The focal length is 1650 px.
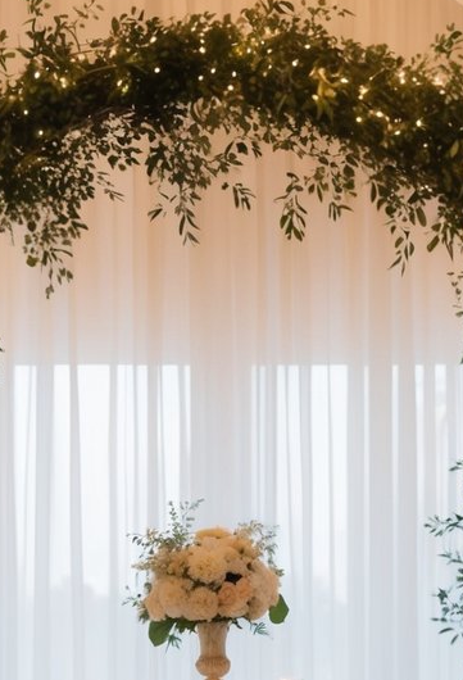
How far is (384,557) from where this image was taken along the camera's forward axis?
682cm

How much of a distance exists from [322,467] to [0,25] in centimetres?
233

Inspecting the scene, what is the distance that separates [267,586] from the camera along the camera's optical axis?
516cm

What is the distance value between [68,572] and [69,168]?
2.19m

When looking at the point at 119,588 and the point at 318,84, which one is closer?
the point at 318,84

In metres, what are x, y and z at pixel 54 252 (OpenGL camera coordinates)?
(-0.55, 0.27, -5.20)

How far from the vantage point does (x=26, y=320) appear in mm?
6897

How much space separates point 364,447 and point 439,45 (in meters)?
2.36

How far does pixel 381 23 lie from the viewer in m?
7.27

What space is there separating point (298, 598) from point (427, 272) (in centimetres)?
149

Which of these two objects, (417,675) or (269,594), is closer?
(269,594)

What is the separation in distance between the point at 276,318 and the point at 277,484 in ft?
2.31

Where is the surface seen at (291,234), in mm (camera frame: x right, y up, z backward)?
(184, 321, -5098)

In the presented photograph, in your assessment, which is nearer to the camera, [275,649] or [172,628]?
[172,628]

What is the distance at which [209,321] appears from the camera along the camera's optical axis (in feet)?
22.9

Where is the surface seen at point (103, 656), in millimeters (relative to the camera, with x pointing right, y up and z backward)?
(-529, -1302, -6718)

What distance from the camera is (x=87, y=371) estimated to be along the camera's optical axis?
272 inches

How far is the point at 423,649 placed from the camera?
22.3 feet

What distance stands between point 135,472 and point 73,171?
2.00m

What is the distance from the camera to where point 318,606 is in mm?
6827

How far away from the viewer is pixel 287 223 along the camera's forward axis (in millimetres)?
5022
